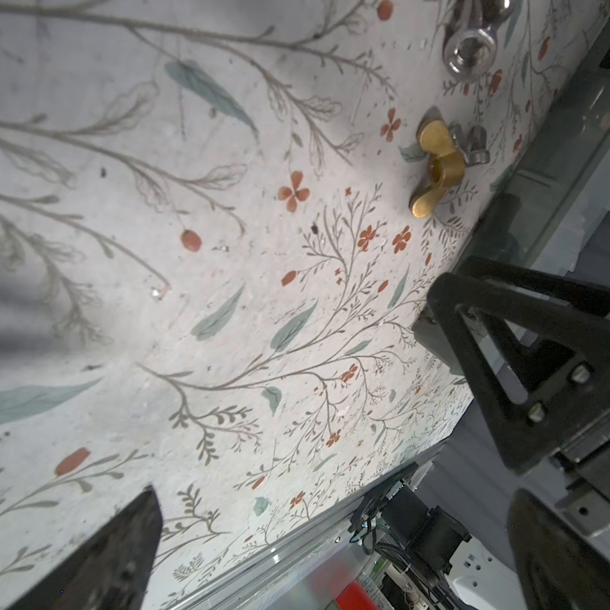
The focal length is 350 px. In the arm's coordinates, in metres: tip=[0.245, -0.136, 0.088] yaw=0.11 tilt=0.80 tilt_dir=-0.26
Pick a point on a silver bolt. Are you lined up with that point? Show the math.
Silver bolt: pixel (580, 374)
Spot straight below the gripper: (191, 350)
Gap right in the picture ≈ 0.100 m
Gap up in the picture ≈ -0.004 m
Picture right, in the arm's axes = (cos(yaw), sin(yaw)) = (cos(0.11), sin(0.11)) = (0.994, 0.110)
Picture up, in the arm's axes = (-sin(yaw), cos(yaw)) = (-0.110, 0.994)
Move = gap right * picture right + gap up * picture up = 0.100 * (0.994, 0.110) + (-0.004) * (-0.110, 0.994) = (0.100, 0.007) m
New position = tip + move = (0.245, -0.136) + (0.100, 0.007) = (0.345, -0.129) m
Distance to move = sqrt(0.100^2 + 0.007^2) = 0.100 m
Lined up (within 0.02 m)? 0.100 >= 0.02, so no
